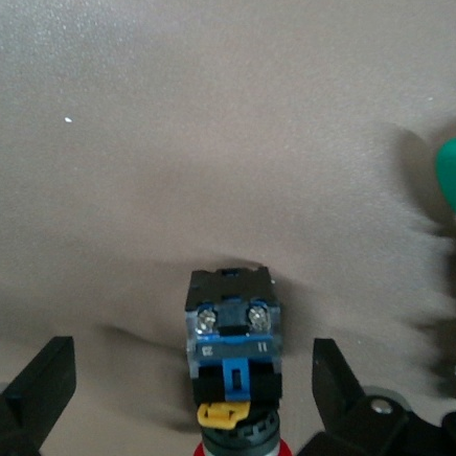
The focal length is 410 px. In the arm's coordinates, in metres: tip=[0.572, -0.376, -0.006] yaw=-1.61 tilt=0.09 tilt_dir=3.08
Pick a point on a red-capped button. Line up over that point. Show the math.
Red-capped button: pixel (235, 347)
Spot straight below the gripper: (194, 362)
Offset right in the image ≈ 0.016 m
Offset up in the image ≈ 0.027 m
Image right, in the arm's axes = (cos(yaw), sin(yaw)) = (cos(-1.61), sin(-1.61)) = (-0.039, -0.999)
Image up, in the arm's axes = (-sin(yaw), cos(yaw)) = (0.999, -0.039)
Move = offset right × image right + offset up × image up = 0.016 × (-0.039, -0.999) + 0.027 × (0.999, -0.039) = (0.026, -0.017) m
Goal = tip + move = (0.572, -0.376) + (0.026, -0.017) = (0.598, -0.393) m
Distance to move = √(0.026² + (-0.017)²) = 0.031 m
Lined up before the move (within 0.02 m)? 0.031 ≥ 0.02, so no
